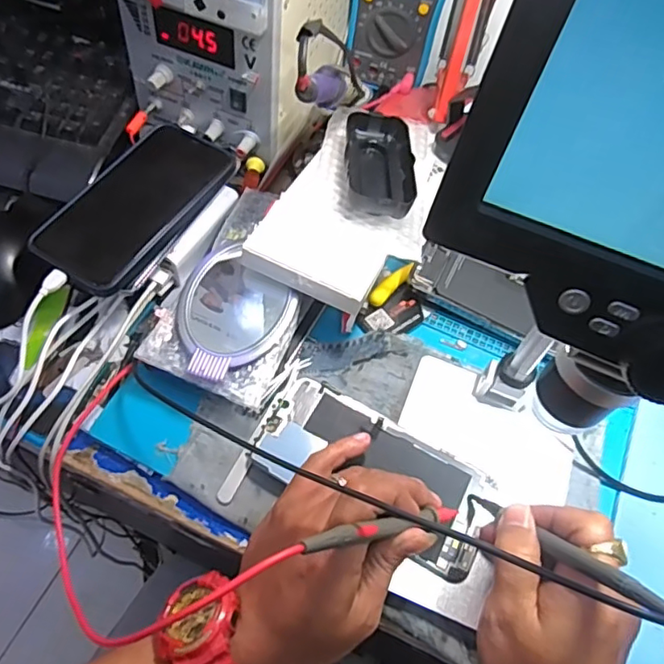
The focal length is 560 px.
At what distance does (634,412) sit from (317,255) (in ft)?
0.855

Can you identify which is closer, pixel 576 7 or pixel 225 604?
pixel 576 7

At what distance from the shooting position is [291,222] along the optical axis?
0.421 metres

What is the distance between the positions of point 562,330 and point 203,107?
40.6 cm

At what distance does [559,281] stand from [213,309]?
26.4 cm

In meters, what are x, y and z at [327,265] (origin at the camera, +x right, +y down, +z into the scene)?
(-0.004, -0.048, 0.401)

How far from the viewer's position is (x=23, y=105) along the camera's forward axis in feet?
1.664

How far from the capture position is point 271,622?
12.07 inches

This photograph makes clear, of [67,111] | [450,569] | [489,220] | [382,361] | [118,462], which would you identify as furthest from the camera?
[67,111]

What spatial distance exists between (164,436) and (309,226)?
18.6 cm

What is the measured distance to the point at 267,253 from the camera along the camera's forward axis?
0.398 meters

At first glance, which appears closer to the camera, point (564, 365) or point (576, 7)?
point (576, 7)

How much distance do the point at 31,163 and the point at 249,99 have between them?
0.660ft

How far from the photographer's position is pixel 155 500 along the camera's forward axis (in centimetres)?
38.2

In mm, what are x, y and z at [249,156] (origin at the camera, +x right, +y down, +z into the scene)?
(-75, -159, 502)

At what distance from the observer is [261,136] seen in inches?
19.42

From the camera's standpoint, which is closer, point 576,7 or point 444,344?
point 576,7

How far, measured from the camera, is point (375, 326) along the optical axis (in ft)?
1.464

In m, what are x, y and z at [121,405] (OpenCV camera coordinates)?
(-0.152, 0.053, 0.399)

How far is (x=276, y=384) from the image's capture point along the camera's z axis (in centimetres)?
41.0

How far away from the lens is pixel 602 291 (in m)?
0.188

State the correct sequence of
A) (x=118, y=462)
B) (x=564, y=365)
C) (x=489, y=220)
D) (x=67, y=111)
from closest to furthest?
(x=489, y=220), (x=564, y=365), (x=118, y=462), (x=67, y=111)

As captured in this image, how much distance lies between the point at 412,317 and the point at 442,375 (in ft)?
0.188
